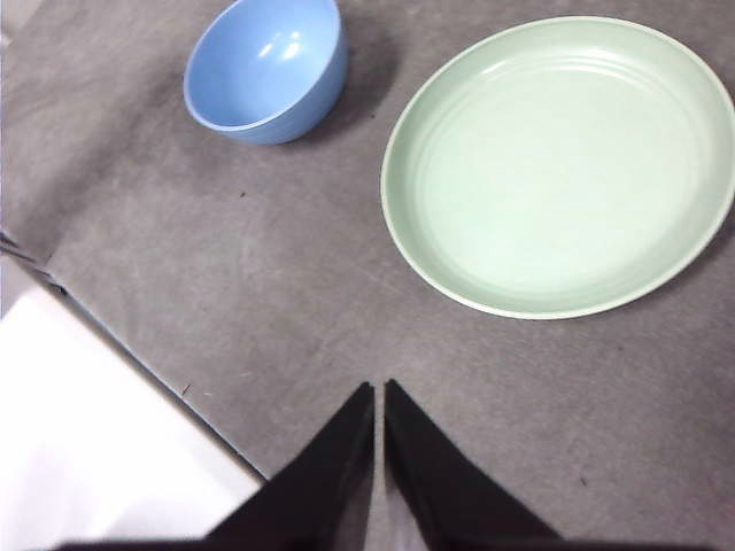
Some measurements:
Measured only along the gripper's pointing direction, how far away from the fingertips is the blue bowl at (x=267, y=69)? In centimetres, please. Around 38.1cm forward.
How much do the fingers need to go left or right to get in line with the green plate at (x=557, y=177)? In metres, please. About 0.113m to the right, I think.
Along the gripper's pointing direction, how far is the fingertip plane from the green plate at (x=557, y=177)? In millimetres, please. About 222mm, forward only.
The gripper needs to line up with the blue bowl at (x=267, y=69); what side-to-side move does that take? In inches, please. Looks like 3.8in to the left.
